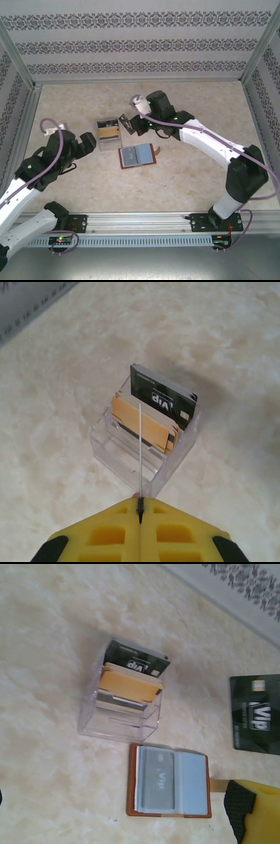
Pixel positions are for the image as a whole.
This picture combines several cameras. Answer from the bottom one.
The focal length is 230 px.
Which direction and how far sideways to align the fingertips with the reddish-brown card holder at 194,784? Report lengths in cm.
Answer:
About 13.4 centimetres to the right.
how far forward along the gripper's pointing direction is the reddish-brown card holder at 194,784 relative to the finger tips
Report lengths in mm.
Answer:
About 210 millimetres.
